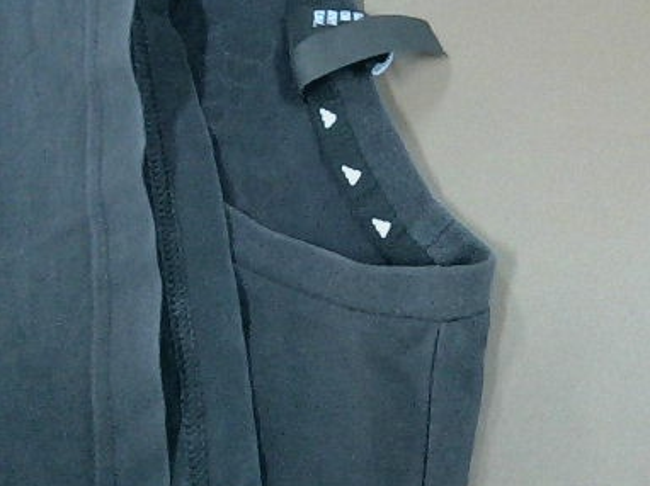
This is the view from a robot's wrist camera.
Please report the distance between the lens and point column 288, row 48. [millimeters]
296 millimeters

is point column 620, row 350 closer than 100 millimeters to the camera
No

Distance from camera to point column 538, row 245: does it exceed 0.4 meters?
No

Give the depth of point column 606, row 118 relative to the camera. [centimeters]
27.4 centimeters

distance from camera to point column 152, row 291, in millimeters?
266 millimeters

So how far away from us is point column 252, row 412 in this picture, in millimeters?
261 millimeters

